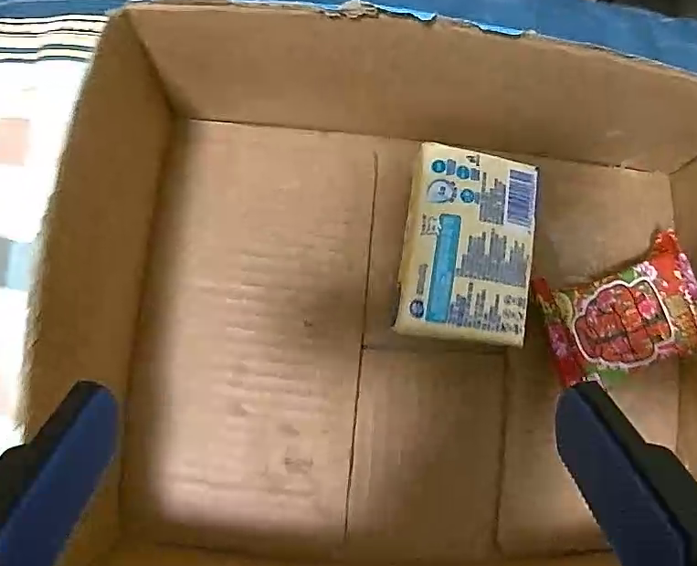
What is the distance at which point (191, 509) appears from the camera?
0.27 metres

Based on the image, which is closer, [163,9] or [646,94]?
[163,9]

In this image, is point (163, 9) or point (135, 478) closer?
point (163, 9)

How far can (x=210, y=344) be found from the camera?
0.28 m

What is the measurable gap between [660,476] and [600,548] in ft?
0.84

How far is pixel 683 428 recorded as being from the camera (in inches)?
11.44

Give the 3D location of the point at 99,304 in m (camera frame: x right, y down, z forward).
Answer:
(-0.108, 0.011, 0.226)

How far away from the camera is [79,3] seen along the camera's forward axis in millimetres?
311

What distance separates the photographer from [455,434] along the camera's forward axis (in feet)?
0.94

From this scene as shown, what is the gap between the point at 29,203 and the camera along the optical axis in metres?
0.29

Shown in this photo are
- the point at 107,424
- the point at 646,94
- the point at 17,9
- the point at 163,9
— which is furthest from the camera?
the point at 17,9

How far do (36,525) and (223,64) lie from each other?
0.22 metres

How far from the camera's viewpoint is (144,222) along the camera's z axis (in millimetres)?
275

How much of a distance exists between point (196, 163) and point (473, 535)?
9.99 inches

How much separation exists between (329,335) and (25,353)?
0.16m

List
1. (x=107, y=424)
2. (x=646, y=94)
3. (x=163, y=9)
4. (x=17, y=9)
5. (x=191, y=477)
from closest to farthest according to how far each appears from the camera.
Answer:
(x=107, y=424), (x=163, y=9), (x=646, y=94), (x=191, y=477), (x=17, y=9)

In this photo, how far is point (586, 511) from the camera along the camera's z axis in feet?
0.93

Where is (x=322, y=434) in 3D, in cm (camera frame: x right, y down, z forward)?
(-1.3, 7.9, 28.2)

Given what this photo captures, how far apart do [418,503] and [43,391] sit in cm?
19.2

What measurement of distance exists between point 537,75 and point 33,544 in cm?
25.3

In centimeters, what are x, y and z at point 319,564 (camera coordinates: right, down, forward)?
(-1.4, 14.6, 26.3)

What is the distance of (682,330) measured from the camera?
269 mm

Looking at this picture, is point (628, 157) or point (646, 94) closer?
point (646, 94)
